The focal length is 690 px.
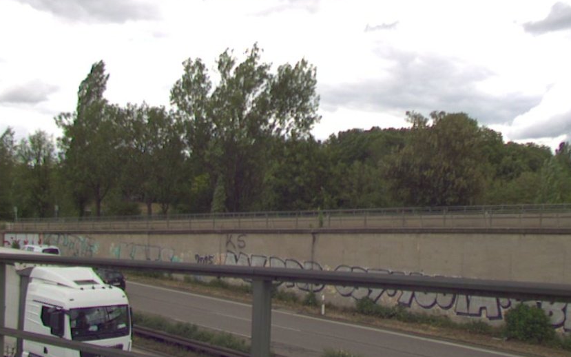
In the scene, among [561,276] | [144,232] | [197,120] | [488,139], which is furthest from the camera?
[197,120]

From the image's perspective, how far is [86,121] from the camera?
236ft

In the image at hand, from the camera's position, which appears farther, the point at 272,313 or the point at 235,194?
the point at 235,194

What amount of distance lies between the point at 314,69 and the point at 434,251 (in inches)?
1329

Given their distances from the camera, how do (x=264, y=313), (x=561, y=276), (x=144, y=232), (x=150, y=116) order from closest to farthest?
(x=561, y=276)
(x=264, y=313)
(x=144, y=232)
(x=150, y=116)

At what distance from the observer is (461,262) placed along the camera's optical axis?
1414 inches

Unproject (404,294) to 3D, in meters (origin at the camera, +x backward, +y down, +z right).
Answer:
(-37.84, 6.20, 6.49)

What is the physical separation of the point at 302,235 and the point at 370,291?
5.73m

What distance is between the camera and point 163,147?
214 feet

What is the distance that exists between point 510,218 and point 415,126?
11300 millimetres

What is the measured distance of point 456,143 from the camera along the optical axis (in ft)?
156

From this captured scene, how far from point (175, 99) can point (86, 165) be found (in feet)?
36.1

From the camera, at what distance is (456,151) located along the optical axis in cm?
4796

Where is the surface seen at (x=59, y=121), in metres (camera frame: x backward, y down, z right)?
(-73.73, -6.03, -24.53)

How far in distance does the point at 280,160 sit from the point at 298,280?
84.6 ft

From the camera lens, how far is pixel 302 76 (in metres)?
67.1

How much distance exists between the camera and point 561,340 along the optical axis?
32.4 m

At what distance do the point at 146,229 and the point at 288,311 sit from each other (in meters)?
26.3

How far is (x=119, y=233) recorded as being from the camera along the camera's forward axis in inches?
2151

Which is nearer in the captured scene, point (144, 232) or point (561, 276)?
point (561, 276)

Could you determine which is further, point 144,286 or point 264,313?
point 144,286

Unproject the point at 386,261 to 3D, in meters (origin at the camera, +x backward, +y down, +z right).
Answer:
(-38.69, 4.53, 5.61)

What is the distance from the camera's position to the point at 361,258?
39728mm
